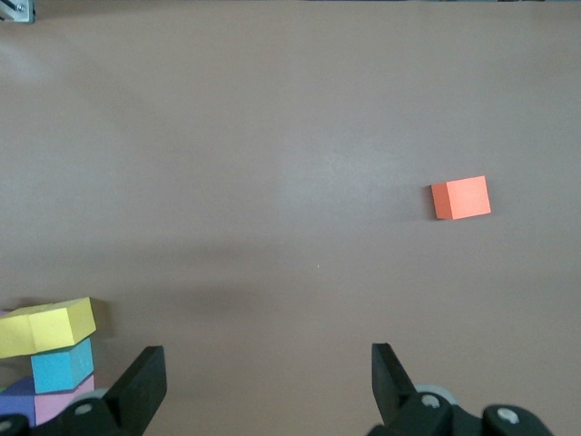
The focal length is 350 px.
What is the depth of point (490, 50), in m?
0.591
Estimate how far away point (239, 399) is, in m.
0.605
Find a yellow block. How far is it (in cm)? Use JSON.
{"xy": [34, 329], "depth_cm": 53.4}
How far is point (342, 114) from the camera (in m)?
0.593
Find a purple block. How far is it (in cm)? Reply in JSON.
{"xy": [49, 404], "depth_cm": 54.0}
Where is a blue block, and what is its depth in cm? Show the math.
Position in the image: (59, 370)
Edges: (57, 349), (70, 389)
Size in pixels = √((70 - 57)² + (389 - 349)²) = 42 px
Real size ≈ 6.5 cm
Depth = focal length · real size / size in pixels = 350 · 6.5 / 42 = 54.2 cm
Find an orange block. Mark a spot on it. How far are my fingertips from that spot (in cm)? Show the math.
Where the fingertips would meet: at (269, 347), depth ≈ 16.4 cm
Orange block: at (458, 199), depth ≈ 54.1 cm
Ahead = object depth - fingertip depth = 54.1 - 16.4 = 37.7 cm
Right of the fingertips ≈ 26.8 cm
Down from the fingertips ≈ -9.1 cm
Distance = √(ahead² + right² + down²) = √(37.7² + 26.8² + (-9.1)²) = 47.1 cm
